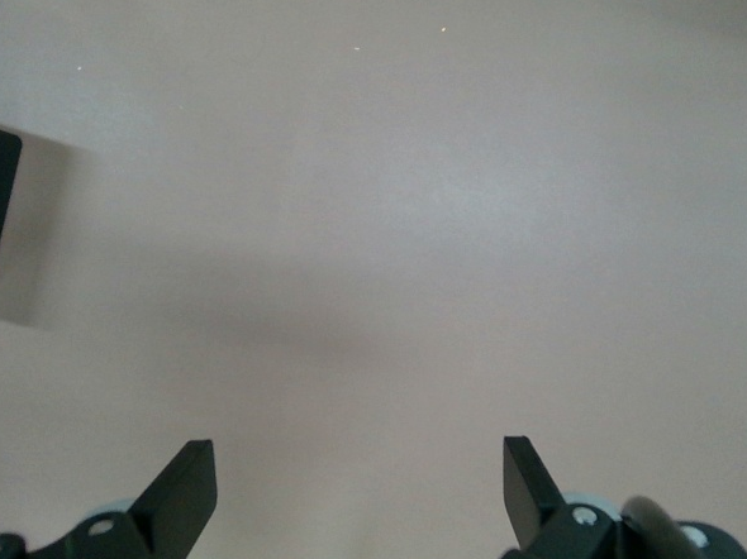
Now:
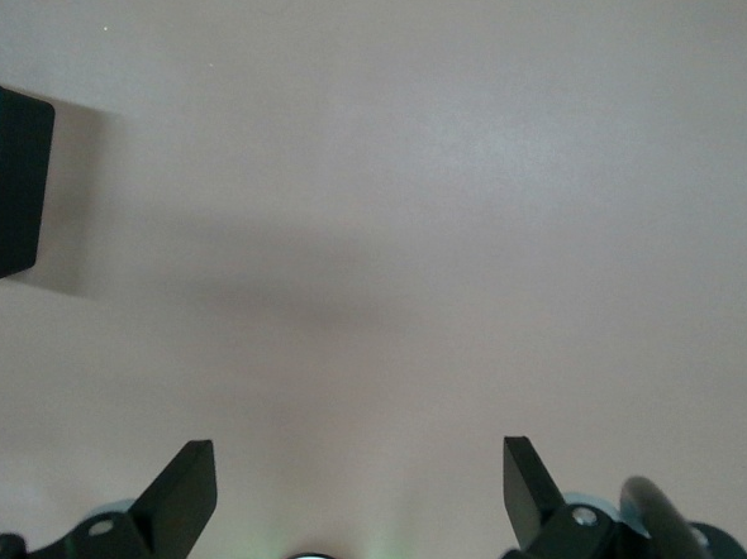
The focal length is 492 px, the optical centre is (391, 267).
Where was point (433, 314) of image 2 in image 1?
[387, 355]
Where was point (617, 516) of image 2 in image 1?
on the gripper
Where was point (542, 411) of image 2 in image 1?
[493, 456]
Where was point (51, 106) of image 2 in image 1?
[19, 139]
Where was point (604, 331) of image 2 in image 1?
[554, 378]
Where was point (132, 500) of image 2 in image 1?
on the gripper
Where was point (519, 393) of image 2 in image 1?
[471, 438]
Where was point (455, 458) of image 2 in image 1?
[406, 503]
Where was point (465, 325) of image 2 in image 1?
[418, 368]
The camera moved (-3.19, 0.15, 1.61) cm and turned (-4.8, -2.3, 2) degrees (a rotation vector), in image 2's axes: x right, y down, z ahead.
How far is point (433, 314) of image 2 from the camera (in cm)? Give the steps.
Match in image 1: (387, 355)
Lens distortion: small
Without the rotation = (387, 355) rotated by (4.8, 2.3, -2) degrees = (409, 313)
Parallax in x = 409 - 433 = -24 px
Pixels from centre = 409 - 391 = 18 px
Depth = (focal length * move right - pixels from centre * move ahead) / parallax = (492 * (-3.19) - 18 * 1.61) / (-24) = (-1569.48 - 28.98) / (-24) = -1598.46 / (-24) = 66.6 cm
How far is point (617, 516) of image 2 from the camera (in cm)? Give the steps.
Match in image 1: it moves with the camera, so can't triangulate
Depth by eye ~ 11.2 cm
